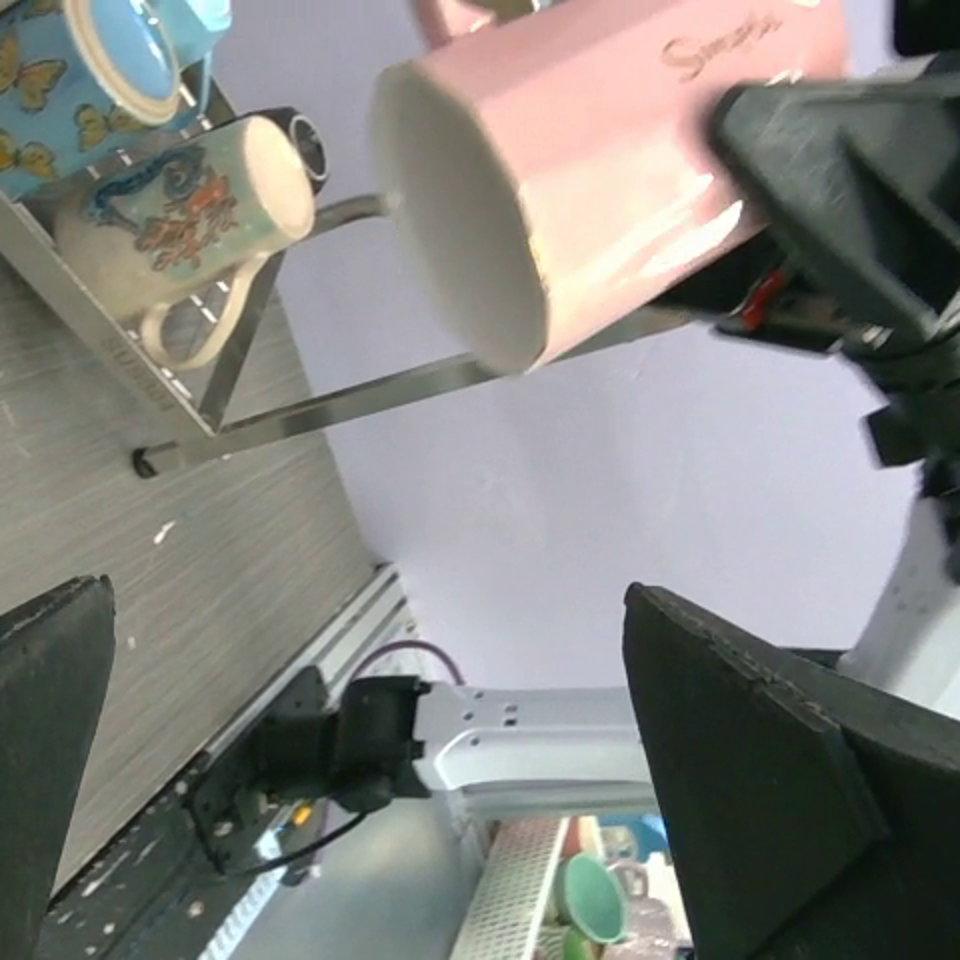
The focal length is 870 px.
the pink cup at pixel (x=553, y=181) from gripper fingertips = 0.101 metres
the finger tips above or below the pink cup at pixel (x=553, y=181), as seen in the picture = below
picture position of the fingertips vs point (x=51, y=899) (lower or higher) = higher
